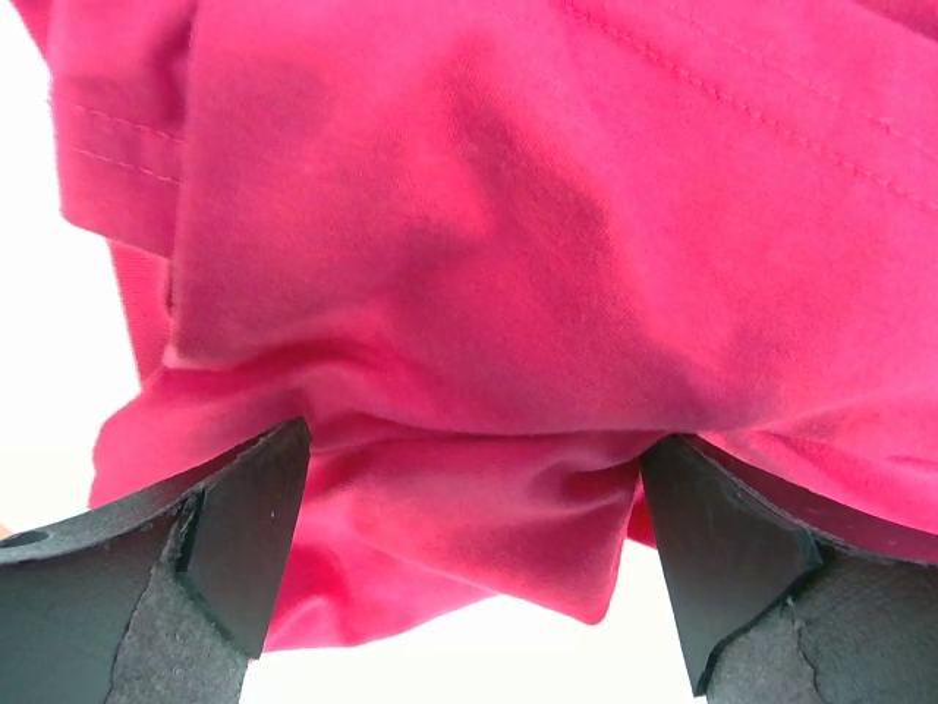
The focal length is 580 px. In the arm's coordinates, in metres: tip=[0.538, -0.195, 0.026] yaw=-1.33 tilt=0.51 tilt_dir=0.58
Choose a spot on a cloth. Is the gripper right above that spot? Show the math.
Cloth: at (519, 241)
Going straight down, the gripper lands at: (470, 425)
Error right in the image ≈ 0.014 m
Error up in the image ≈ 0.052 m
Image right, in the arm's axes = (cos(yaw), sin(yaw)) = (cos(-1.33), sin(-1.33)) = (0.238, -0.971)
Image up, in the arm's axes = (-sin(yaw), cos(yaw)) = (0.971, 0.238)
Move = error right × image right + error up × image up = 0.014 × (0.238, -0.971) + 0.052 × (0.971, 0.238) = (0.054, -0.001) m
Target = tip + move = (0.538, -0.195) + (0.054, -0.001) = (0.592, -0.196) m
Distance to move = √(0.054² + (-0.001)²) = 0.054 m
Lined up (within 0.02 m)? 0.054 ≥ 0.02, so no
